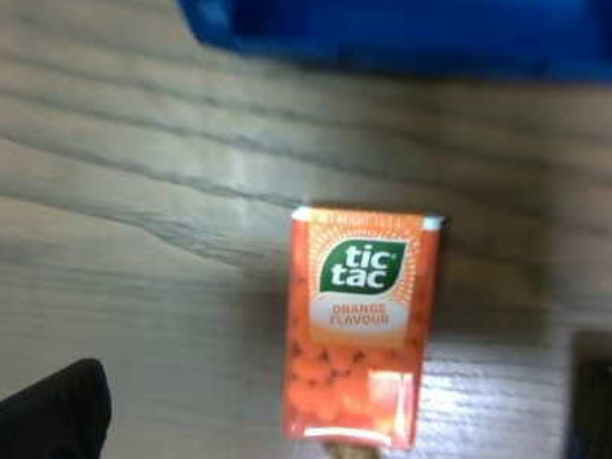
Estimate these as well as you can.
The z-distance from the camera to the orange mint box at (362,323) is 0.137 m.
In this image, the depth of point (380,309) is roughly 0.136 m.
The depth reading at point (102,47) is 0.147 m.
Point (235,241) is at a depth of 0.150 m.
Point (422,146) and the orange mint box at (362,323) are 0.053 m apart.
